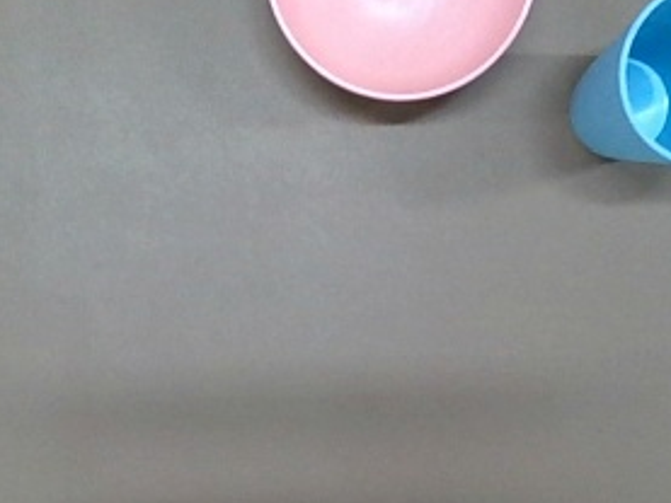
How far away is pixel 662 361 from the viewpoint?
55.1 centimetres

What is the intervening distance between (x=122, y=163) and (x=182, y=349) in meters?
0.109

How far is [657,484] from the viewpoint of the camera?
1.806 ft

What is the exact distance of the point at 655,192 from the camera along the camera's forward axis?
0.551 meters

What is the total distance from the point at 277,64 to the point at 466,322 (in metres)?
0.179

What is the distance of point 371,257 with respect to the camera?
535mm

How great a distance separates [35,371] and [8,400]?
0.075ft

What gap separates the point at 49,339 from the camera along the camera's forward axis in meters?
0.518

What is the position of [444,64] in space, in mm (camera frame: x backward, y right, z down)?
(-508, 55, -96)

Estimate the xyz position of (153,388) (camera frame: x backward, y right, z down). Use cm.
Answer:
(-52.3, -10.4, 7.8)

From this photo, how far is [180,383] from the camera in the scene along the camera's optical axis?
0.525 meters

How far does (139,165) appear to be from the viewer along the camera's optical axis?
0.523 metres

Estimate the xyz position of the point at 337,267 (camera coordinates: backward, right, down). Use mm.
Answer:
(-534, 0, 10)

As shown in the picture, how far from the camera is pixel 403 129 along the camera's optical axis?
537mm

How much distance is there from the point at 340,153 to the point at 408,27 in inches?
2.96

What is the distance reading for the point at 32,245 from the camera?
517 mm

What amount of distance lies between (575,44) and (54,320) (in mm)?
328

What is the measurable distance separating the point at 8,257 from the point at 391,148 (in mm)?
223
